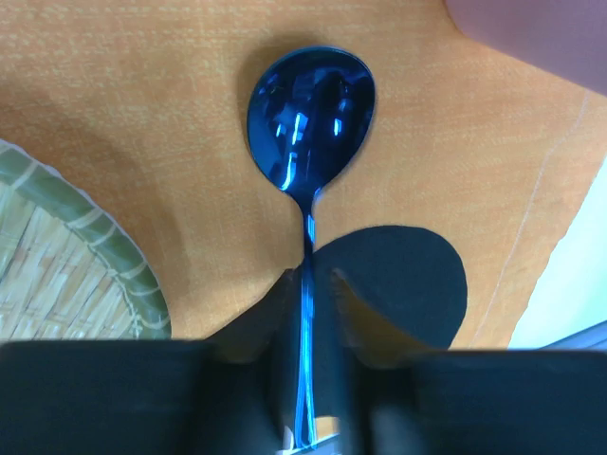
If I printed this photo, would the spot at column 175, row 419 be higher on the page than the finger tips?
No.

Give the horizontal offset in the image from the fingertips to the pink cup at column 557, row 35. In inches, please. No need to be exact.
2 in to the right.

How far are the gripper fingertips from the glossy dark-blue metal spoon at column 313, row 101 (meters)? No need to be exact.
Roughly 0.07 m.

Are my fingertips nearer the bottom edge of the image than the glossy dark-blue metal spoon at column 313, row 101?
Yes.

